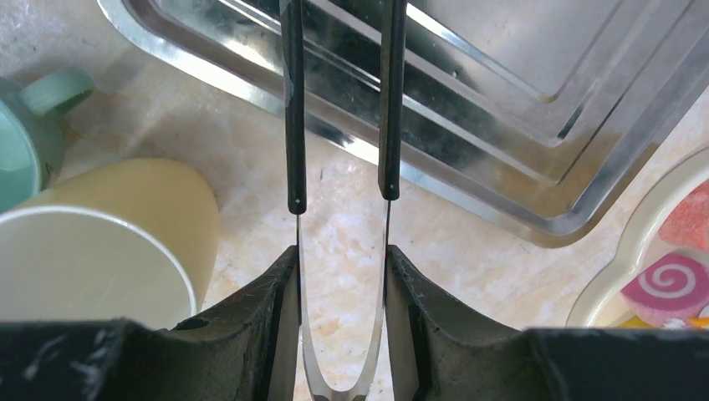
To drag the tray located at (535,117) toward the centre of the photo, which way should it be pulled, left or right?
left
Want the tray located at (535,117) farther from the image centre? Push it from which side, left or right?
left
